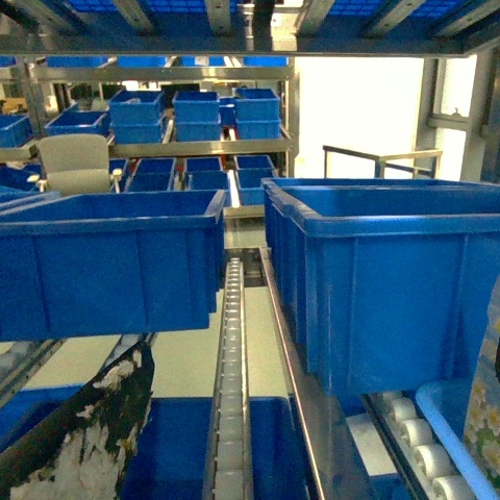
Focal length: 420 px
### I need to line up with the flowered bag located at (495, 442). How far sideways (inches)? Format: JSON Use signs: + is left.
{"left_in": -5.4}

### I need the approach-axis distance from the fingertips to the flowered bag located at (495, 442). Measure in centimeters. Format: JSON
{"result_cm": 11.2}

